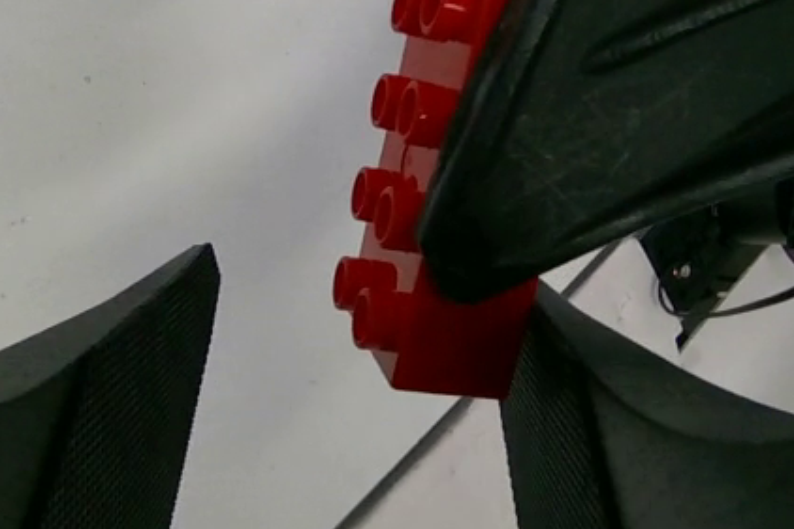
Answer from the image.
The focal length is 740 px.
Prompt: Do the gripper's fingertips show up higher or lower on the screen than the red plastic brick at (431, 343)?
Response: higher

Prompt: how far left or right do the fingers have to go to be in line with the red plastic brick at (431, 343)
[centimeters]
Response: 1.4cm right

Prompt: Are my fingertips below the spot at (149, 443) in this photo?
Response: no

